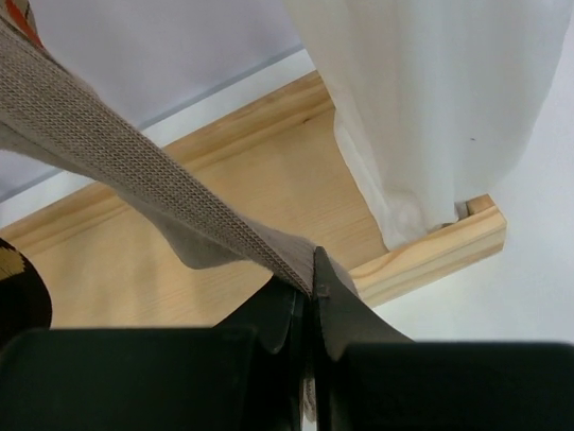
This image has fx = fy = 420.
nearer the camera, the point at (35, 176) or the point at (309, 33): The point at (309, 33)
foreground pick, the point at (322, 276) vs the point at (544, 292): The point at (322, 276)
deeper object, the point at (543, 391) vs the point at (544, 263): The point at (544, 263)
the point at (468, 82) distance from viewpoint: 7 inches
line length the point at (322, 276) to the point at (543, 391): 3 inches
